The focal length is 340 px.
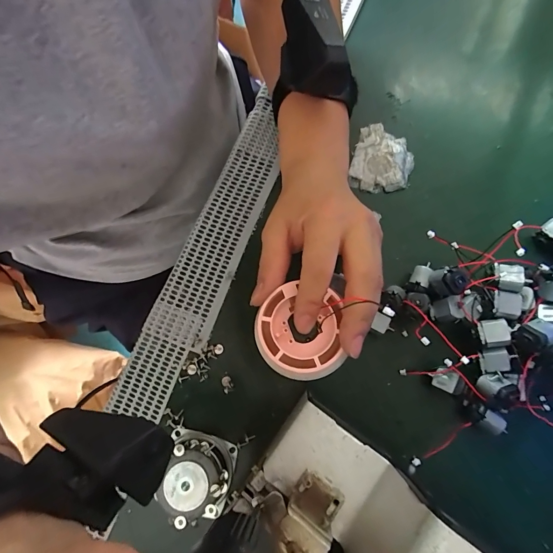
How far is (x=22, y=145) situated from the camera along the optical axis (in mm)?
174

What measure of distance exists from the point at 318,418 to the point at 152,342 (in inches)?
6.27

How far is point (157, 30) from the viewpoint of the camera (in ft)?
0.65

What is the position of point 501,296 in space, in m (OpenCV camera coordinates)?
(0.164, 0.015, 0.250)

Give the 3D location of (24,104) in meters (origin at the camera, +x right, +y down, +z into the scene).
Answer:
(-0.124, -0.085, 0.169)

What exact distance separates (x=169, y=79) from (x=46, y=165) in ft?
0.30

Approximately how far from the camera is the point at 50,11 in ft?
0.54

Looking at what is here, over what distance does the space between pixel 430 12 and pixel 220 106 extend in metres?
0.34

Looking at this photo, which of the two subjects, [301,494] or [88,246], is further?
[88,246]

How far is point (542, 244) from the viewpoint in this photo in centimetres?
27.8

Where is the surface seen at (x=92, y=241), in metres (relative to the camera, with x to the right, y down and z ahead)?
(-0.177, -0.034, 0.330)

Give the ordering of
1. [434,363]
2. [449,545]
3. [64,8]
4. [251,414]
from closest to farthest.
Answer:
[449,545] → [64,8] → [434,363] → [251,414]

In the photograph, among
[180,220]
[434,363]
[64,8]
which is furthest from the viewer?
[180,220]

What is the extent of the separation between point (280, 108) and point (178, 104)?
0.08 metres

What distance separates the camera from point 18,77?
16.8cm

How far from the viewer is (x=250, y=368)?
334mm

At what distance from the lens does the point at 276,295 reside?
0.21 meters

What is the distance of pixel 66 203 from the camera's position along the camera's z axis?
0.24m

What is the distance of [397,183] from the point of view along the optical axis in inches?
12.16

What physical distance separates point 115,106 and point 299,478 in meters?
0.24

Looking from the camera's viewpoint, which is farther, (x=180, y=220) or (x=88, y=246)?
(x=180, y=220)

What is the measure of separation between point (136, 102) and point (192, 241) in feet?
0.40

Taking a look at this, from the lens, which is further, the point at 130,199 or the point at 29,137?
the point at 130,199
